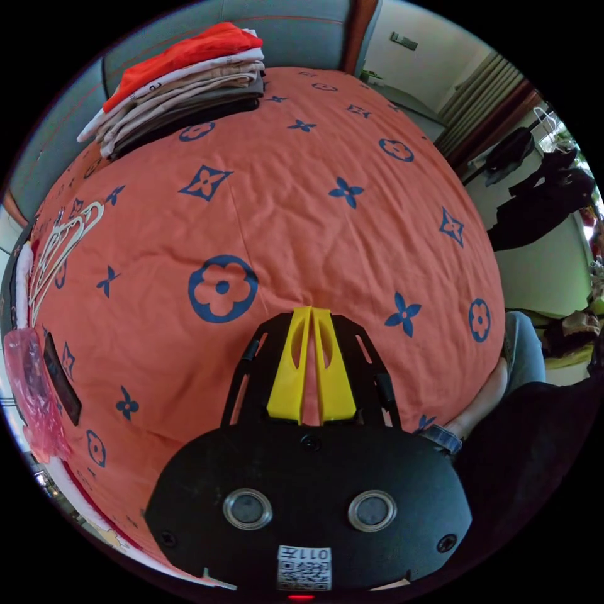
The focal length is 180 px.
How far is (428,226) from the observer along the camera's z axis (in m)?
0.201

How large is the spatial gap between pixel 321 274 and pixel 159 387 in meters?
0.213

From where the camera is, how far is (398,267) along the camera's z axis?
18.6 centimetres

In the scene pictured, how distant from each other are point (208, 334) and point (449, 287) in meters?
0.301

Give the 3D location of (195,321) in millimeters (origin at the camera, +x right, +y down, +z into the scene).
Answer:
(-110, 15, 154)

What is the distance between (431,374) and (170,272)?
13.03 inches

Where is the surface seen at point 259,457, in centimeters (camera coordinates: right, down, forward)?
(-1.4, 4.6, 4.1)

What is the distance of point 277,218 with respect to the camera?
0.179 meters

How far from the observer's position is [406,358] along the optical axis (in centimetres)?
17.5

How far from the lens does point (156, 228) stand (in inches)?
6.29

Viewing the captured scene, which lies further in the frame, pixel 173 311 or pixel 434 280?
pixel 434 280

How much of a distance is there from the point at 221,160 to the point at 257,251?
0.560 feet

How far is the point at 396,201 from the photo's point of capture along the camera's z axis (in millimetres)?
201

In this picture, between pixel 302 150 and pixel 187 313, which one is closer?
pixel 187 313

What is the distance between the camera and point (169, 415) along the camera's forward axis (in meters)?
0.133

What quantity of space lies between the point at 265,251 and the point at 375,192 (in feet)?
0.564

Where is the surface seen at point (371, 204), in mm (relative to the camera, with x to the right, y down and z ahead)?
(85, -132, 196)

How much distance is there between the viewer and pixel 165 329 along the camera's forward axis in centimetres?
14.8

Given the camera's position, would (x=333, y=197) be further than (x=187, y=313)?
Yes

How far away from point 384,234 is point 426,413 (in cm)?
24.1

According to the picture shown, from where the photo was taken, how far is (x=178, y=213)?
0.546ft
